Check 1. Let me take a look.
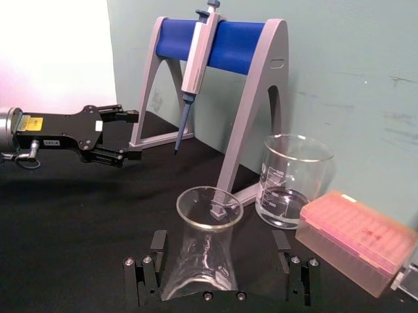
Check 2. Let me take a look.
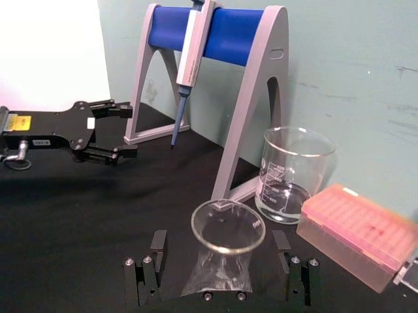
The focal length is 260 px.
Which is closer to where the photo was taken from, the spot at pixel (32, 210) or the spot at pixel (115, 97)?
The spot at pixel (32, 210).

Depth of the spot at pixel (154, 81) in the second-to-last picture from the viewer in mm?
773 millimeters.

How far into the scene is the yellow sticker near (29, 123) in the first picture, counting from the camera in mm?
318 millimeters.

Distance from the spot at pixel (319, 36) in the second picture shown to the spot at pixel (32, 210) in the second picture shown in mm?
471 millimeters.

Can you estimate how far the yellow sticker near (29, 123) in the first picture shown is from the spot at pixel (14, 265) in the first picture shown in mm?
168 millimeters.

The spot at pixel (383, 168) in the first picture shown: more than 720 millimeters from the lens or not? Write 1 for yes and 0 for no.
0

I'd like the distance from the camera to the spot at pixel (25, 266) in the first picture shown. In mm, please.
289 millimeters.

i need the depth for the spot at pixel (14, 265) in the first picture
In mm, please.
289 millimeters.

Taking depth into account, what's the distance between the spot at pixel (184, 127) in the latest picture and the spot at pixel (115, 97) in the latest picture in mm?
504 millimeters.

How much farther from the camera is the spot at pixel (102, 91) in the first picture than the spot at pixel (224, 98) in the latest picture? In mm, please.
492 millimeters.

